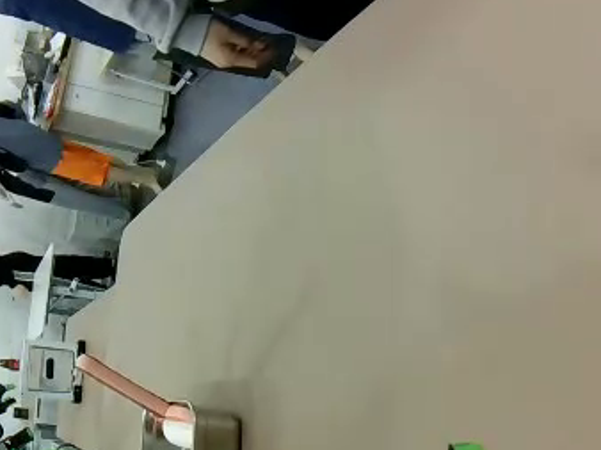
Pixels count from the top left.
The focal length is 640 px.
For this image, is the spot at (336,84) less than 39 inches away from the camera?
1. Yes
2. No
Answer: 1
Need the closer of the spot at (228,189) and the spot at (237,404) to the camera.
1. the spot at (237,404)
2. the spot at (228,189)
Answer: 1
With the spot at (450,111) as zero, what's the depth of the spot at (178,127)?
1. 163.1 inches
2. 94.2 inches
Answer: 1
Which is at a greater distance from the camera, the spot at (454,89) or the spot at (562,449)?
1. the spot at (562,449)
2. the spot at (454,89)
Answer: 2
